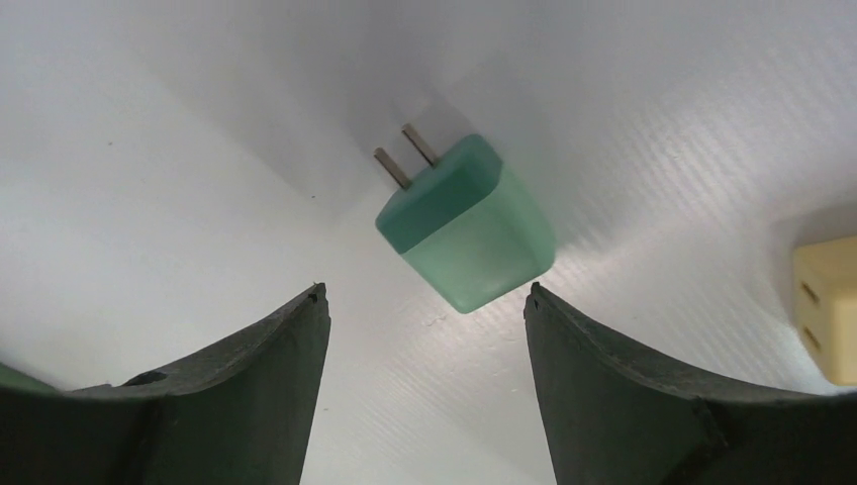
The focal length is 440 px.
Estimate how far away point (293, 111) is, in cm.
15.4
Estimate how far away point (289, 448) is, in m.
0.105
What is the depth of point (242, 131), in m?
0.162
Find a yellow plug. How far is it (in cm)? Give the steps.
Location: (827, 308)
Opposite edges: (824, 241), (824, 377)
Apparent size = 377 - 241 = 136 px
Actual size ≈ 4.1 cm
Depth = focal length * actual size / apparent size = 440 * 4.1 / 136 = 13.3 cm
